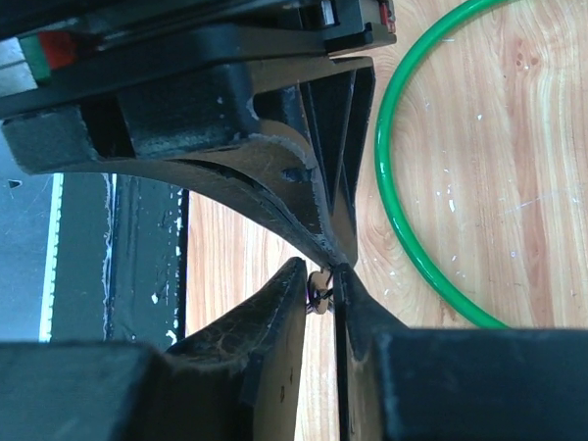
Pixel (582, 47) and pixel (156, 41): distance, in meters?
0.338 meters
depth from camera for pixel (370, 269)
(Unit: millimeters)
308 millimeters
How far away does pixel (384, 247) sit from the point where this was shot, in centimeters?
30.7 centimeters
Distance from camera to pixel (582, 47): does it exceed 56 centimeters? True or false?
false
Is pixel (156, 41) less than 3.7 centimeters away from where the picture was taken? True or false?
false
